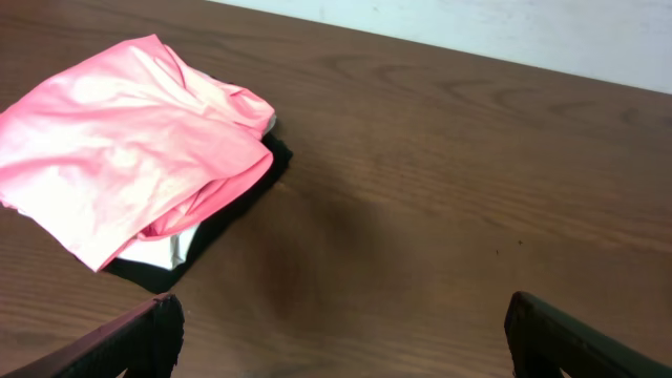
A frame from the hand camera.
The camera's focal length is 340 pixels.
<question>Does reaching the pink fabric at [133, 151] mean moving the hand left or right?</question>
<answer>Left, that's it.</answer>
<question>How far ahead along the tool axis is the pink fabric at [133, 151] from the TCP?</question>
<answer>20.8 cm more.</answer>
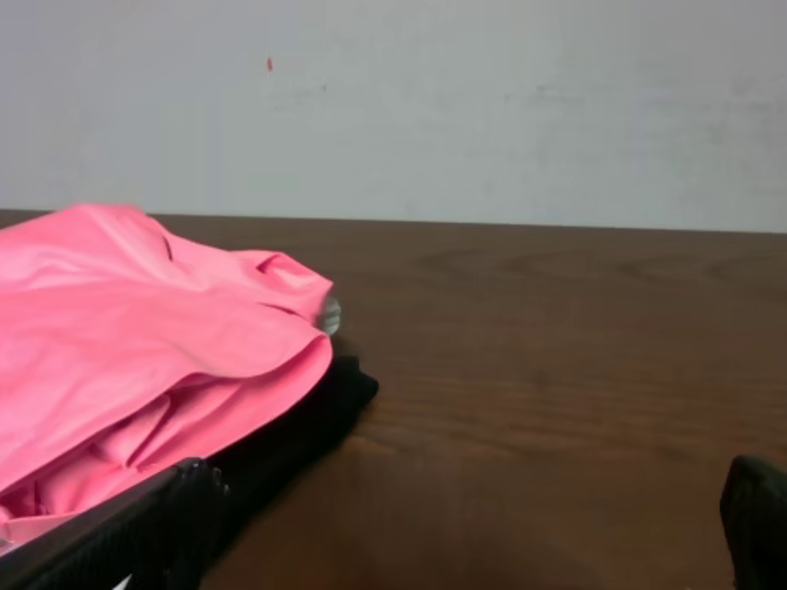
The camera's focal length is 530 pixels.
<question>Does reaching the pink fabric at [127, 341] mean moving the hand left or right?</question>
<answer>Left, that's it.</answer>
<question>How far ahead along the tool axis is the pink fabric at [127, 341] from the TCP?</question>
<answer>12.3 cm more.</answer>
